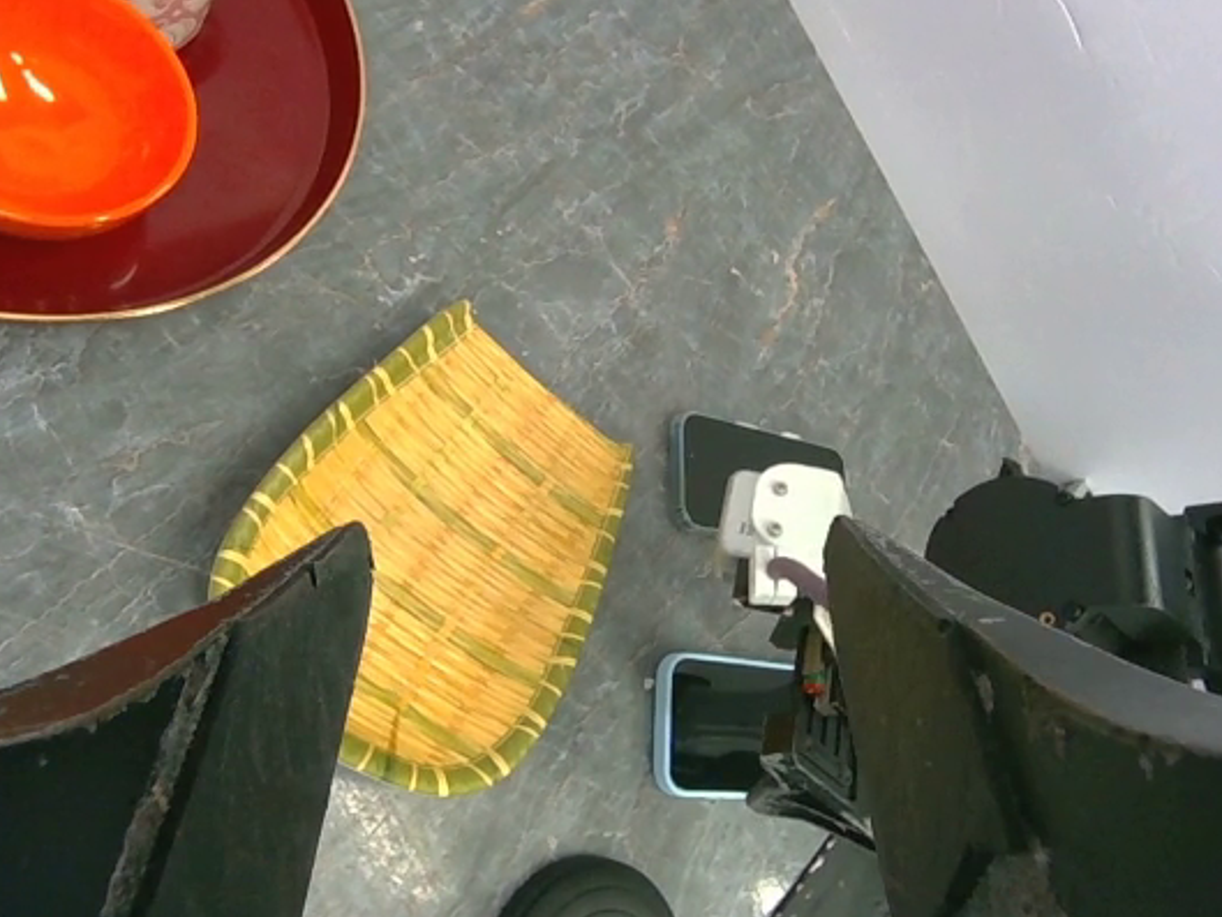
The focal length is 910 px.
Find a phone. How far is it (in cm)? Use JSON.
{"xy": [714, 698], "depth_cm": 50.9}
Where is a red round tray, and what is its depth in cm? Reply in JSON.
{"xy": [273, 63], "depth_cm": 45.8}
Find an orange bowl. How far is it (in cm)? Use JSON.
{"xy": [17, 86], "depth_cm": 35.5}
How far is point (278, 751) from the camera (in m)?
0.106
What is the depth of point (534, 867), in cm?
43.3
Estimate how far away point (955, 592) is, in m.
0.107
